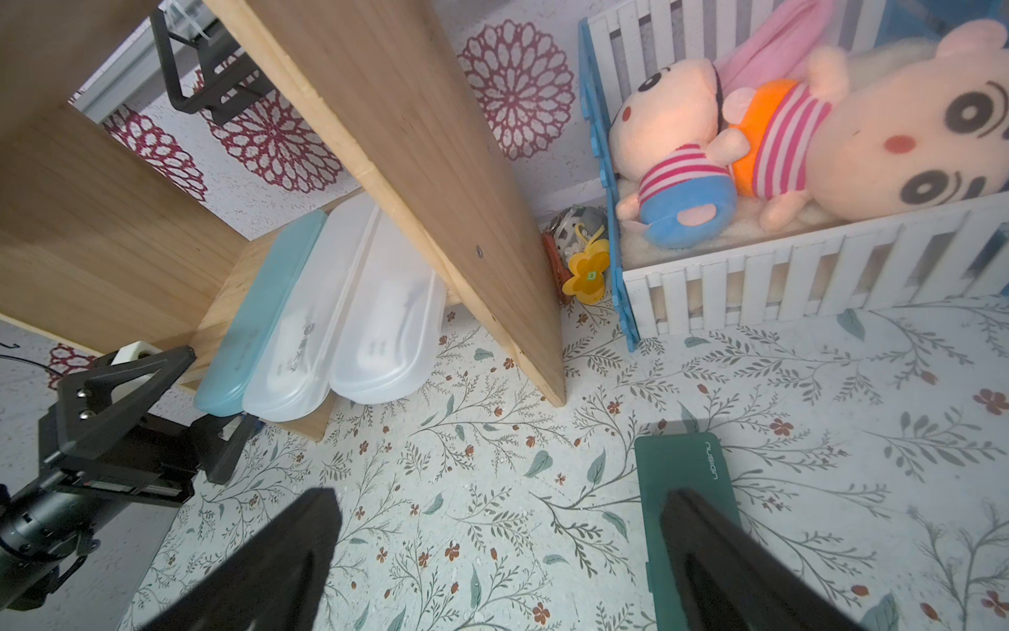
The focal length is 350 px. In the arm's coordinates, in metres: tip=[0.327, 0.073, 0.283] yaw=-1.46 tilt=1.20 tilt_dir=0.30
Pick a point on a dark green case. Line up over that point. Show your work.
Dark green case: at (681, 461)
Where the gripper would land: (647, 587)
Error right in the image ≈ 0.050 m
Error up in the image ≈ 0.079 m
Image right, in the arm's axes = (cos(yaw), sin(yaw)) = (cos(-1.46), sin(-1.46)) = (0.111, -0.994)
Image up, in the arm's axes = (-sin(yaw), cos(yaw)) = (0.994, 0.111)
Move = error right · image right + error up · image up = 0.050 · (0.111, -0.994) + 0.079 · (0.994, 0.111) = (0.084, -0.041) m
Target = tip + move = (0.327, 0.073) + (0.084, -0.041) = (0.411, 0.032) m
Distance to move = √(0.084² + (-0.041)²) = 0.093 m
Lined up before the move (within 0.02 m)? 0.093 ≥ 0.02, so no
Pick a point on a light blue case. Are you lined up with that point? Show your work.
Light blue case: at (233, 366)
Where the gripper would land: (647, 587)
Error right in the image ≈ -0.271 m
Error up in the image ≈ 0.131 m
Image right, in the arm's axes = (cos(yaw), sin(yaw)) = (cos(-1.46), sin(-1.46)) = (0.111, -0.994)
Image up, in the arm's axes = (-sin(yaw), cos(yaw)) = (0.994, 0.111)
Move = error right · image right + error up · image up = -0.271 · (0.111, -0.994) + 0.131 · (0.994, 0.111) = (0.100, 0.284) m
Target = tip + move = (0.327, 0.073) + (0.100, 0.284) = (0.427, 0.357) m
Distance to move = √(0.100² + 0.284²) = 0.301 m
Lined up (within 0.02 m)? 0.301 ≥ 0.02, so no
